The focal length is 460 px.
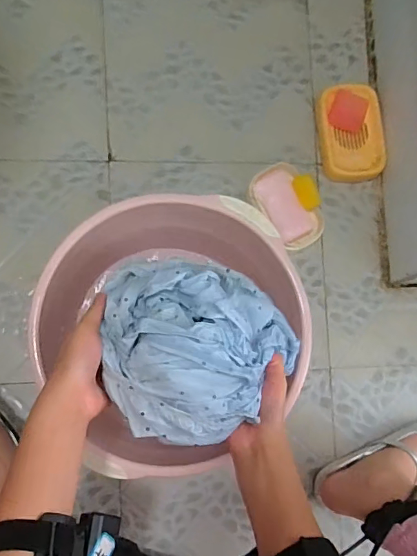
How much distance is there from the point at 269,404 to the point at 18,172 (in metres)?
0.458

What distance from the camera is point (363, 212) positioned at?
2.310ft

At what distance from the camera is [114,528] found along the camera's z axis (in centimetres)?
35.3

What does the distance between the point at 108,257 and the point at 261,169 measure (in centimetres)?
26.7

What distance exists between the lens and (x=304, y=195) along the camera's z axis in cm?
67.2

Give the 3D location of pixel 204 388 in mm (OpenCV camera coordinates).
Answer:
(-4, 97, 396)

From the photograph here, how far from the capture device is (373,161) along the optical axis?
698mm

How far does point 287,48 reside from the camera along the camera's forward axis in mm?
745

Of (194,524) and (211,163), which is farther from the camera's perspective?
(211,163)

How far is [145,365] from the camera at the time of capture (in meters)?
0.408

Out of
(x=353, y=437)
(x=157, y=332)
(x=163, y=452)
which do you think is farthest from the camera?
(x=353, y=437)

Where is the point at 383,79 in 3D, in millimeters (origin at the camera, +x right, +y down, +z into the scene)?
(251, -277, 723)

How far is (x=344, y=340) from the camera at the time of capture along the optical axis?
25.83 inches

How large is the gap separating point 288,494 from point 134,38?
0.660 meters

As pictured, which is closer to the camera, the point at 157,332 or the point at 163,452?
the point at 157,332

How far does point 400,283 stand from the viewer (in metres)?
0.676

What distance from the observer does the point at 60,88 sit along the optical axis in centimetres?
67.8

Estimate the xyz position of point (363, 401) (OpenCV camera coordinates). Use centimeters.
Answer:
(22.2, 17.9, 64.5)

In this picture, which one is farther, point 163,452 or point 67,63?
point 67,63

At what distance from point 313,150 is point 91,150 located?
320mm

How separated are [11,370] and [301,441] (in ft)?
1.326

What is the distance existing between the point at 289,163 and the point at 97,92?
0.285 m

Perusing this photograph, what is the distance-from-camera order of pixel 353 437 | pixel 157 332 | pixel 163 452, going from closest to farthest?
pixel 157 332, pixel 163 452, pixel 353 437
